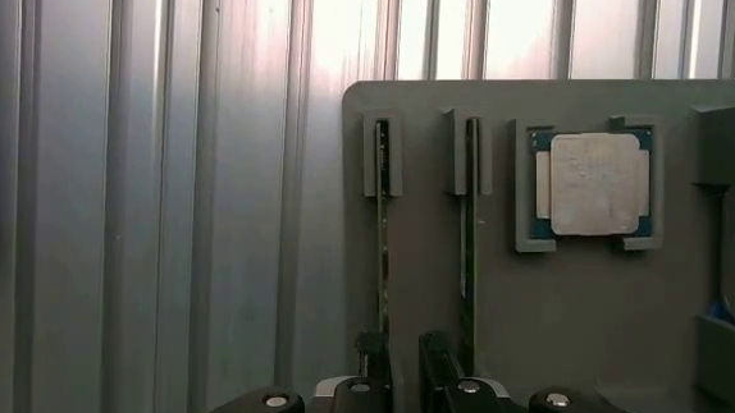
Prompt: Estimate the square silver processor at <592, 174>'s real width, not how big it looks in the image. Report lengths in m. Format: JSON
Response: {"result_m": 0.048}

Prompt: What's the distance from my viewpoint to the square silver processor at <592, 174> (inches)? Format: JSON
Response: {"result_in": 8.3}

